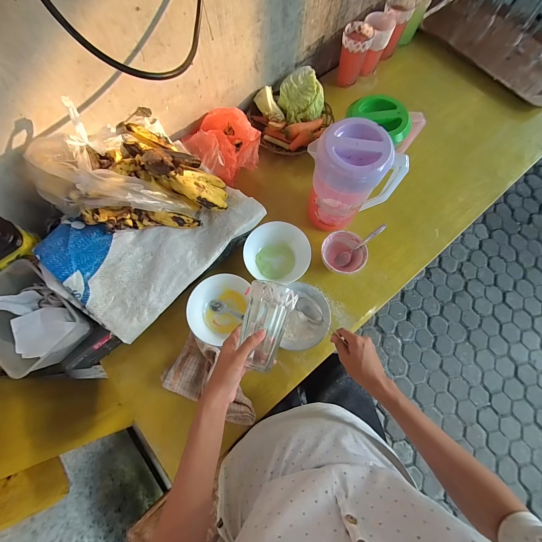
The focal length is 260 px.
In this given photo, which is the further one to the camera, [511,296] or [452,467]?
[511,296]

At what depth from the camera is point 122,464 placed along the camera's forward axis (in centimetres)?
96.8

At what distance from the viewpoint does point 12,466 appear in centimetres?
54.0

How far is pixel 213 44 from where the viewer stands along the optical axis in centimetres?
51.8

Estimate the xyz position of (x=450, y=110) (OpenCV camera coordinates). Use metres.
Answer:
(0.527, -0.470, 0.768)

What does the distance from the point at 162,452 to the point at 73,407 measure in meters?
0.363

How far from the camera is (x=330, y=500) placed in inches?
10.31

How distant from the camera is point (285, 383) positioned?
0.533 m

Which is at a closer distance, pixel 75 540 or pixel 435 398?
pixel 75 540

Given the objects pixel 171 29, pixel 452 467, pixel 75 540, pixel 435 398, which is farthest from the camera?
pixel 435 398

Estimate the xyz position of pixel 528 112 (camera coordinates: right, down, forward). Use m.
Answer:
(0.724, -0.445, 0.736)

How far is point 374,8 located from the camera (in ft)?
2.390

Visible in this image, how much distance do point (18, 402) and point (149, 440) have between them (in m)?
0.323

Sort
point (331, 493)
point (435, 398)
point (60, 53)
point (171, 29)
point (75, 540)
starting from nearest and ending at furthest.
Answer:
point (331, 493)
point (60, 53)
point (171, 29)
point (75, 540)
point (435, 398)

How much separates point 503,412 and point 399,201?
4.147ft

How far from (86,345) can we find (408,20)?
111.7 centimetres

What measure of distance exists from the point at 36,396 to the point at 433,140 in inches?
46.34

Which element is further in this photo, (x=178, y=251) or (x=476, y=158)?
(x=476, y=158)

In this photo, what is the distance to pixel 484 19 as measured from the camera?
2.744 ft

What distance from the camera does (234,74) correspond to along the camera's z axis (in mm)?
601

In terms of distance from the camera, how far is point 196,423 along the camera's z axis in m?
0.340

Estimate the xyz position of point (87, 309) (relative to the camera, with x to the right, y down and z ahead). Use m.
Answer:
(-0.299, 0.062, 0.427)

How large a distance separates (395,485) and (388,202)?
0.574 meters
